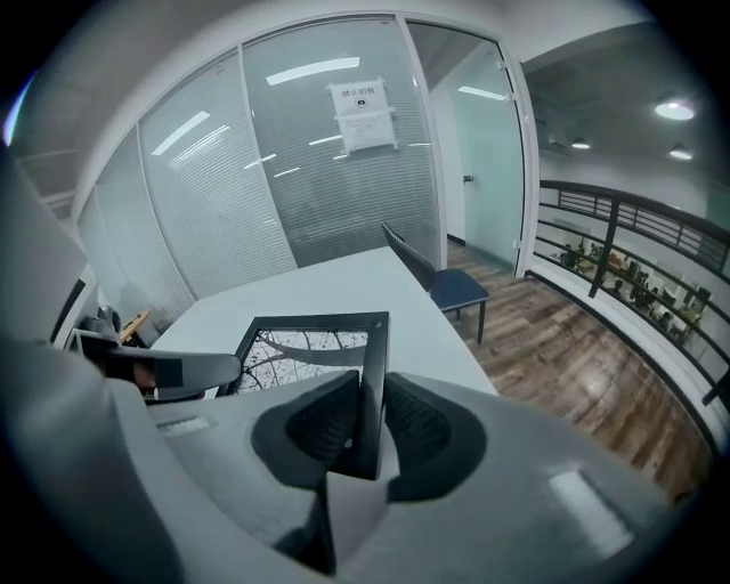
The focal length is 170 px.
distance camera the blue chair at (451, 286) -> roughly 0.98m
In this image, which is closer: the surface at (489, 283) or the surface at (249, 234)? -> the surface at (249, 234)
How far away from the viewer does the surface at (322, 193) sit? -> roughly 1.07m
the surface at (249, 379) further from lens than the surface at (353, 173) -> no
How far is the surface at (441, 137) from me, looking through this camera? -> roughly 1.91m
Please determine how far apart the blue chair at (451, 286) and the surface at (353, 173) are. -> roughly 0.96m
